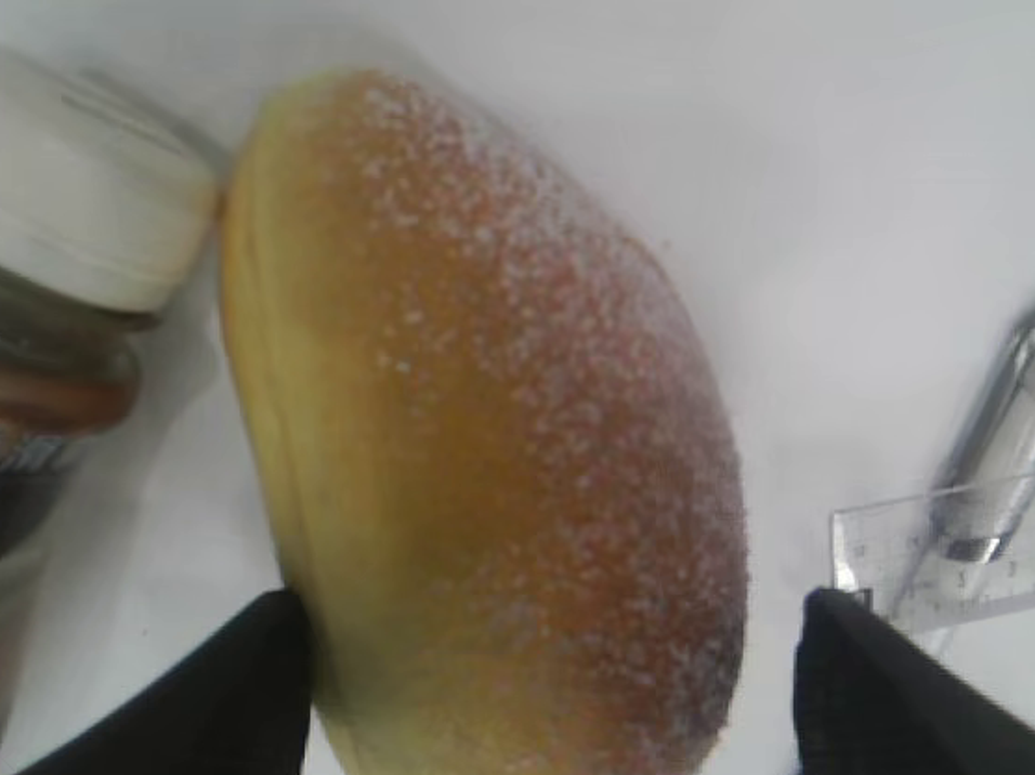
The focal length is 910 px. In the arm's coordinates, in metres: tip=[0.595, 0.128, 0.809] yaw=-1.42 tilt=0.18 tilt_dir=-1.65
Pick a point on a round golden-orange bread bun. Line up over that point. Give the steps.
Round golden-orange bread bun: pixel (502, 484)
Where the gripper would land: (554, 657)
Error right in the picture ≈ -0.008 m
Error up in the picture ≈ 0.030 m
Picture right, in the arm's axes = (cos(yaw), sin(yaw)) = (cos(-1.42), sin(-1.42)) = (0.150, -0.989)
Picture up, in the arm's axes = (-sin(yaw), cos(yaw)) = (0.989, 0.150)
Move = error right * picture right + error up * picture up = -0.008 * (0.150, -0.989) + 0.030 * (0.989, 0.150) = (0.028, 0.012) m
New position = tip + move = (0.595, 0.128) + (0.028, 0.012) = (0.623, 0.140) m
Length of the move = sqrt(0.028^2 + 0.012^2) = 0.030 m
Lined up before moving (within 0.02 m)? 0.030 >= 0.02, so no
